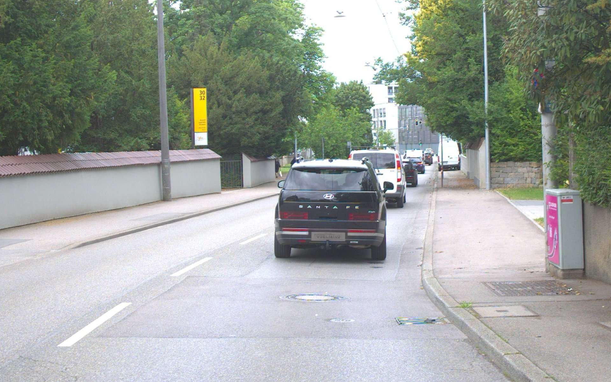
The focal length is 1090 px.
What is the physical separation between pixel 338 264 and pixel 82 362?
30.7 feet

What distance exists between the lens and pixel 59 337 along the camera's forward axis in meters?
10.5

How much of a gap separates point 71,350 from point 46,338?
30.0 inches

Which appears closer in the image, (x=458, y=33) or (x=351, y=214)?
(x=351, y=214)

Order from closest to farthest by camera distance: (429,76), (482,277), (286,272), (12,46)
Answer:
(482,277), (286,272), (12,46), (429,76)

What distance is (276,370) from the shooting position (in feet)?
28.6

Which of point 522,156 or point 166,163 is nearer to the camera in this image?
point 166,163

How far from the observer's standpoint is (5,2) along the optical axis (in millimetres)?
27563

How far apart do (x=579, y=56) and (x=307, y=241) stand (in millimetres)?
7042

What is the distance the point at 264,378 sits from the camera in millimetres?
8303

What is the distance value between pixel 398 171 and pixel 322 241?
17355mm

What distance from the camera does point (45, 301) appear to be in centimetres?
1337

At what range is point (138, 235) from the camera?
26215mm

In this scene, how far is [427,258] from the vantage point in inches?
763

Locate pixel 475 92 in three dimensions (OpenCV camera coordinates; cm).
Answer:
(752, -430, 4829)

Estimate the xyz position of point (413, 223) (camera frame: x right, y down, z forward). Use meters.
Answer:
(2.81, 0.84, 28.50)

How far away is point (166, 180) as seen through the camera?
136 feet

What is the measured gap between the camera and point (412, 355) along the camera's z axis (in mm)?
9366

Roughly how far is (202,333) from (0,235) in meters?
16.1

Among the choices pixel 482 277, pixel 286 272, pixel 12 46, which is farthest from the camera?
pixel 12 46

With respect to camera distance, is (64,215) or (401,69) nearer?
(64,215)

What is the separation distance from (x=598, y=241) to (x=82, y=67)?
64.4 feet

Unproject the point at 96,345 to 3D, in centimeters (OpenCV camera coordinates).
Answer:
(-188, 138, 985)
